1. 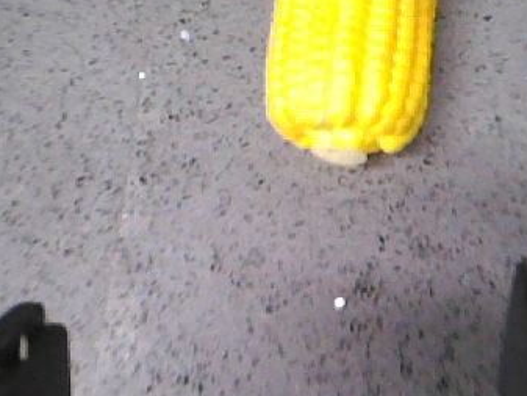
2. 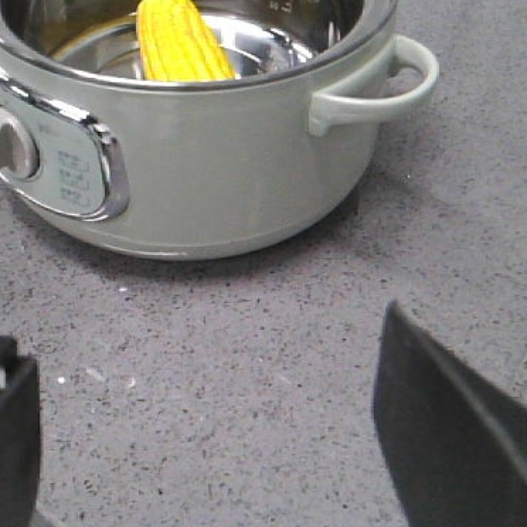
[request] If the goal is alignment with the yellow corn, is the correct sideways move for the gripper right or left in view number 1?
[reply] Right.
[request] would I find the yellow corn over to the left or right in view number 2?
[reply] Left.
